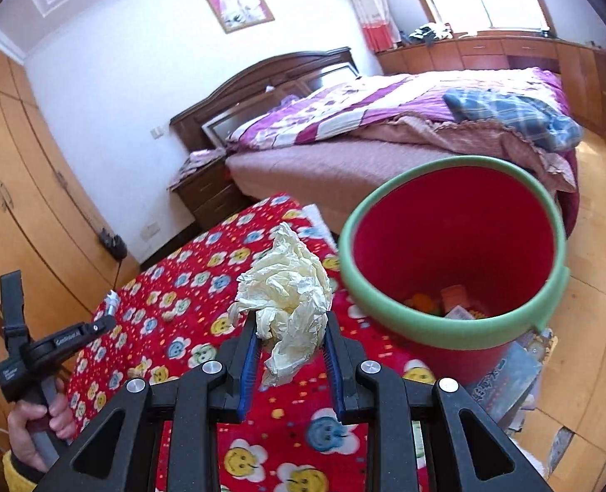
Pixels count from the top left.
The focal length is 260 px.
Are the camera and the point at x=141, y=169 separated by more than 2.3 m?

No.

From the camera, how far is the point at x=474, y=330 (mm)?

139 mm.

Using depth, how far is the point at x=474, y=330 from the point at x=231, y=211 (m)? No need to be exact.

1.88 m.

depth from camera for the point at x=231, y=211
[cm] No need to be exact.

188 cm.

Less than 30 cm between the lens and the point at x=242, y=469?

Yes.

